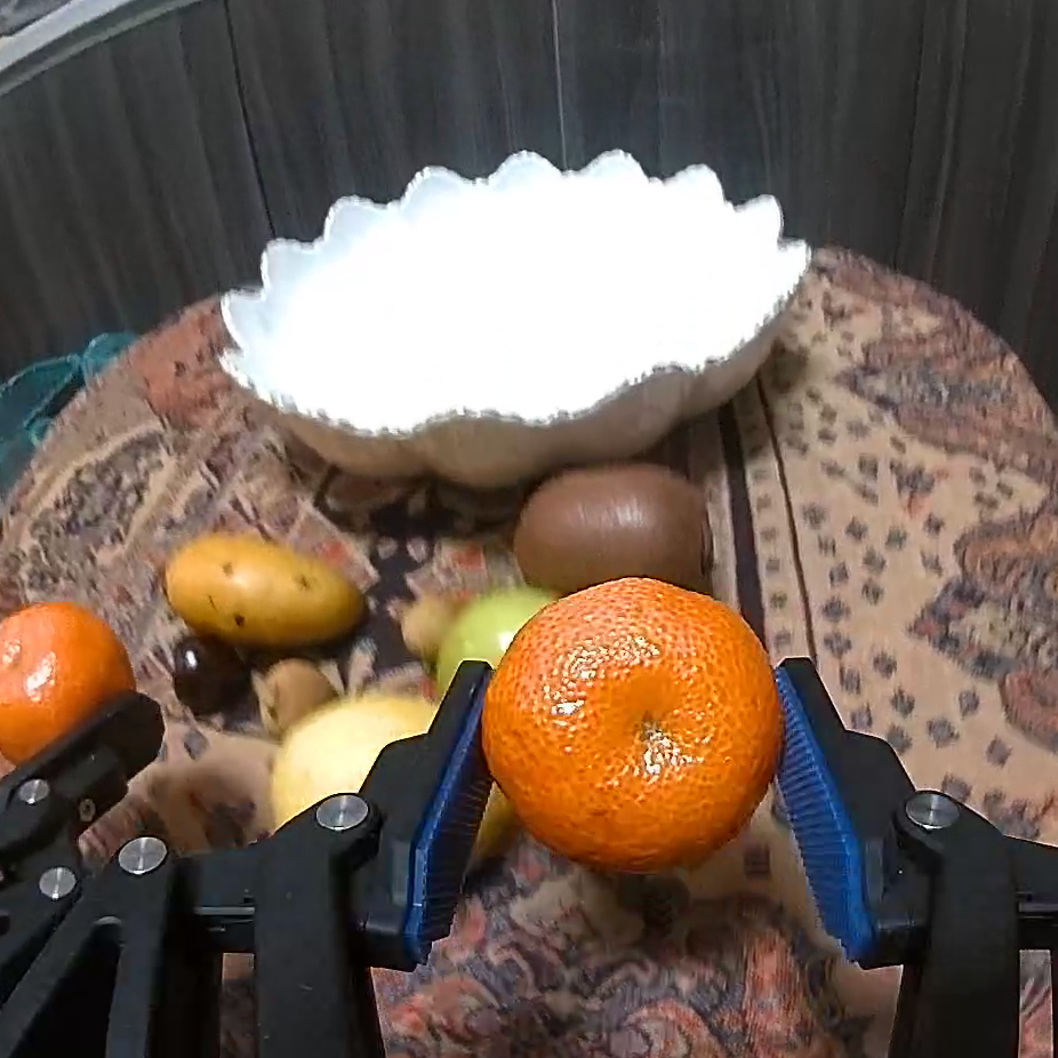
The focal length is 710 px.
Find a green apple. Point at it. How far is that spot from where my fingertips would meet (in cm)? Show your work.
Where the fingertips would meet: pixel (639, 686), depth ≈ 12.9 cm
Green apple: pixel (493, 620), depth ≈ 18.8 cm
Ahead = object depth - fingertip depth = 18.8 - 12.9 = 5.9 cm
Right of the fingertips ≈ -3.9 cm
Down from the fingertips ≈ -0.2 cm
Straight-line distance = √(ahead² + right² + down²) = √(5.9² + (-3.9)² + (-0.2)²) = 7.1 cm
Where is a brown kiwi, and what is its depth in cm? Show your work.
Location: (587, 527)
Edges: (516, 531), (708, 525)
Apparent size = √((708 - 516)² + (531 - 525)²) = 192 px
Physical size ≈ 6.0 cm
Distance from the camera = focal length × physical size / apparent size = 710 × 6.0 / 192 = 22.2 cm
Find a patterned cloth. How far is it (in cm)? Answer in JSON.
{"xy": [911, 527], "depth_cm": 26.2}
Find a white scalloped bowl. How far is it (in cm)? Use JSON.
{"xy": [523, 321], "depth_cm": 38.8}
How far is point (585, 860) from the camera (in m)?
0.092
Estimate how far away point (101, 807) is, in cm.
10.4
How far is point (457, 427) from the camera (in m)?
0.224
